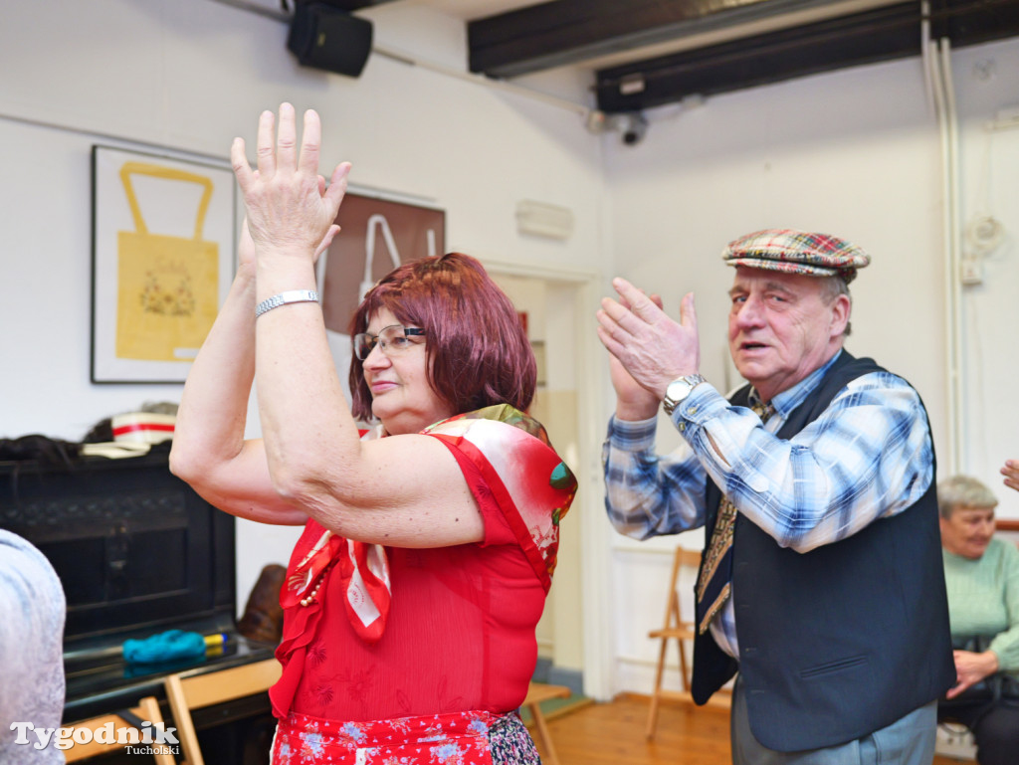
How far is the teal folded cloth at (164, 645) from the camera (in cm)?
286.3
